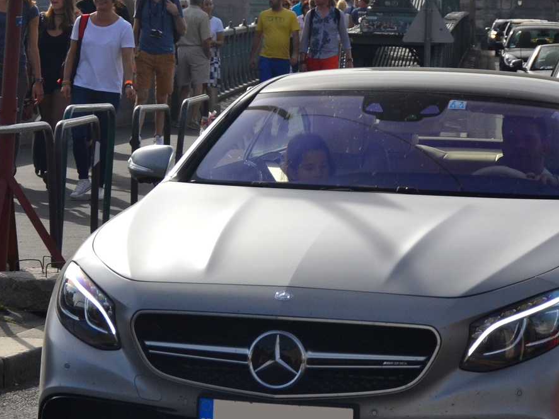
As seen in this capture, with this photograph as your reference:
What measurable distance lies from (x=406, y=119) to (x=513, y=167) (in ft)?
1.58

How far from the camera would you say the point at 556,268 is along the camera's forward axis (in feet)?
14.9

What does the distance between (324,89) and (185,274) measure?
166 centimetres

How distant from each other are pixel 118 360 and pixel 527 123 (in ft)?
6.32

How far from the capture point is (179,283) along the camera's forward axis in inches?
176

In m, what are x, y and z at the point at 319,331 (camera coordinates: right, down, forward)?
(0.11, 0.33, 4.33)

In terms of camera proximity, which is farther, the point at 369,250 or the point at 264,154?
the point at 264,154

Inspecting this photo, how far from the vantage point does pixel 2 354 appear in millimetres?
6695

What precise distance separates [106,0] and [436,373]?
346 inches

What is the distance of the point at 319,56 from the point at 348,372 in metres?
16.3

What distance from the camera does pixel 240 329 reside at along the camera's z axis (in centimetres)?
437

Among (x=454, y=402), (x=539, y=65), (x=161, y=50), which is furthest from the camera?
(x=539, y=65)

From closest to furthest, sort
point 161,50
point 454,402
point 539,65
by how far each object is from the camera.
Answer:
1. point 454,402
2. point 161,50
3. point 539,65

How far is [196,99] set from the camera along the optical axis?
11314mm

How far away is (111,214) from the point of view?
1184cm

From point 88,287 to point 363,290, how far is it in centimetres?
83

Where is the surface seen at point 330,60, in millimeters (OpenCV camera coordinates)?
(659, -1917, 20519)

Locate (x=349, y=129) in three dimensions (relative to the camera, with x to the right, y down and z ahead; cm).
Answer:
(25, -29, 569)

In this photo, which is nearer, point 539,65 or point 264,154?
point 264,154

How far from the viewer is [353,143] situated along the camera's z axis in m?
5.62

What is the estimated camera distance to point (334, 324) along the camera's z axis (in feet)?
14.2

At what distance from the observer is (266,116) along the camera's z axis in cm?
588

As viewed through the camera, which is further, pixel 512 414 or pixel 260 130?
pixel 260 130
